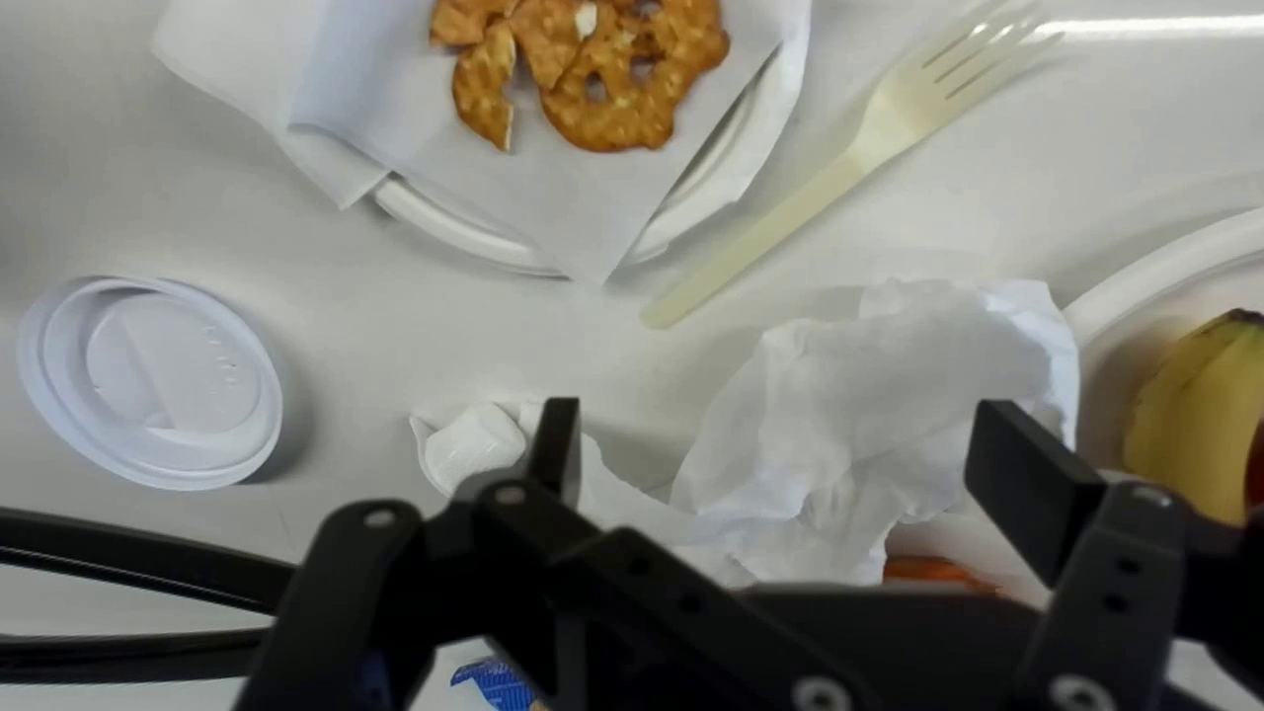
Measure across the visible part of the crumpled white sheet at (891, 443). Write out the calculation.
Actual size ~ 7.2 cm
Edge pixels: (806, 320), (939, 513)
Apparent size = sqrt((939 - 806)**2 + (513 - 320)**2) = 234 px
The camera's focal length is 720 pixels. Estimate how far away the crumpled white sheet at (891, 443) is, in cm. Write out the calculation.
Distance from the camera = focal length * actual size / apparent size = 720 * 7.2 / 234 = 22.2 cm
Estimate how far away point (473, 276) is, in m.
0.259
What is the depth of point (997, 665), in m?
0.083
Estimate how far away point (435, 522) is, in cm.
11.6
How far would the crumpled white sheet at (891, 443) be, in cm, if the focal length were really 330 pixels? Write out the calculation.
Distance from the camera = focal length * actual size / apparent size = 330 * 7.2 / 234 = 10.2 cm
